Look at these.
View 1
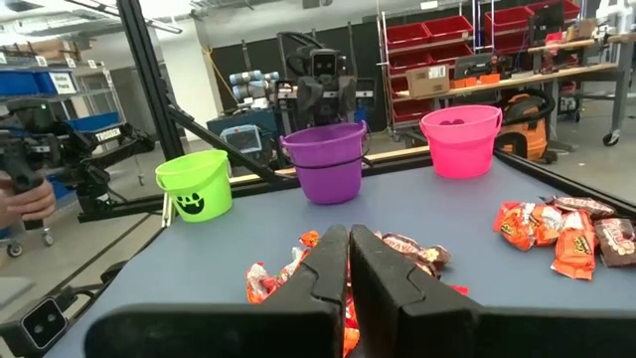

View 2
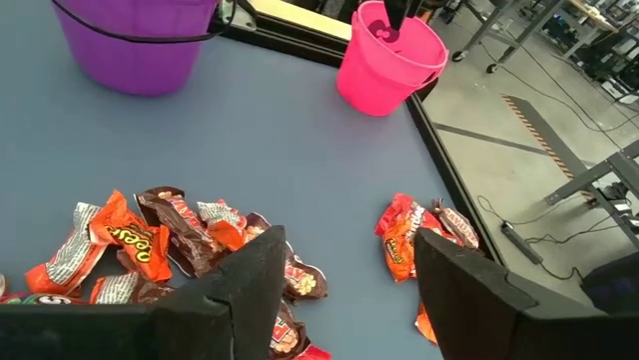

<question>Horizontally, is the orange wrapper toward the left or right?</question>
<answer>left</answer>
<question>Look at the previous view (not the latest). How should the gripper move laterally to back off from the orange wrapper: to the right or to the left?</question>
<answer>left</answer>
